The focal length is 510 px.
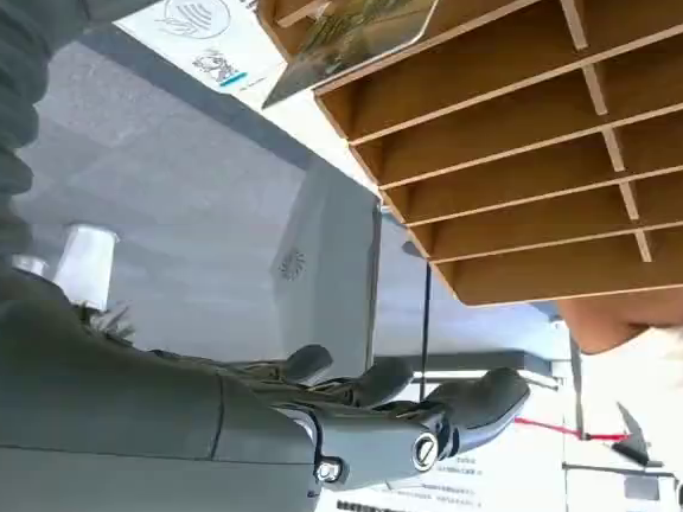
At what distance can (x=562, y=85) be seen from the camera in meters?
0.179

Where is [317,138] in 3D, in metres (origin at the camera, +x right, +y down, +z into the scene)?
(-0.016, -0.082, 0.361)

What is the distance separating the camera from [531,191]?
197 mm

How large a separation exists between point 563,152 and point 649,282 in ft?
0.223

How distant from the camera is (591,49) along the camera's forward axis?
14.8 centimetres

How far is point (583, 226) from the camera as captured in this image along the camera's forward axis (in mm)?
204

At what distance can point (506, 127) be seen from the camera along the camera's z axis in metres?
0.188

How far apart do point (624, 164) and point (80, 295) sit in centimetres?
214.0

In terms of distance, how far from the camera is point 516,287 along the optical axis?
243 mm

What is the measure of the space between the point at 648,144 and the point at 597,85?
0.036 meters

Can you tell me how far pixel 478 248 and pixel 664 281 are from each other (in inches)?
3.06

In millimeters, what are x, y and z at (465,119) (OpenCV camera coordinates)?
(49, -54, 201)

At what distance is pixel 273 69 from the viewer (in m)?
0.264

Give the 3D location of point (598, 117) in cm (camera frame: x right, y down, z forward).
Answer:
(8.5, -4.6, 16.5)

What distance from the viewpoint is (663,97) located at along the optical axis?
0.502ft

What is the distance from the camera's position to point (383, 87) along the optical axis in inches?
7.90

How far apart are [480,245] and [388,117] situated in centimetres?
7.6

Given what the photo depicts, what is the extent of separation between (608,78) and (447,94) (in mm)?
54
